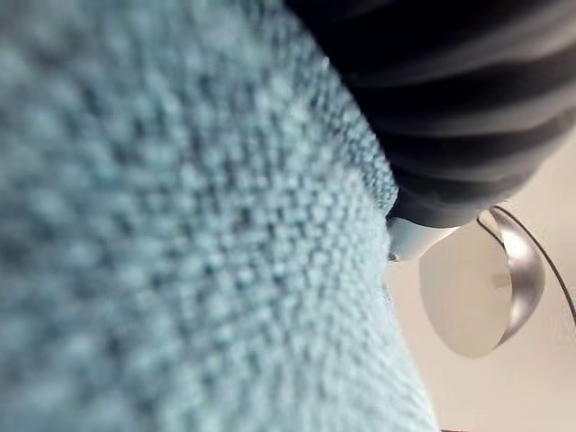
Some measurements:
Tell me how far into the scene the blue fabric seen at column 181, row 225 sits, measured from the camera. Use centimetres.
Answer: I'd say 6.1 centimetres.
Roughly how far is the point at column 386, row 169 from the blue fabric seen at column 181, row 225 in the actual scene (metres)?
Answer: 0.066 metres or so.
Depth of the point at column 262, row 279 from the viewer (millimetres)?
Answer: Estimated at 68 millimetres.
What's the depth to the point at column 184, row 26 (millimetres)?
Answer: Its depth is about 57 millimetres.
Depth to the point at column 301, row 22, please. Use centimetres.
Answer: It's 6.5 centimetres away.
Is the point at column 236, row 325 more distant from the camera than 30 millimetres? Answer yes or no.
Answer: yes
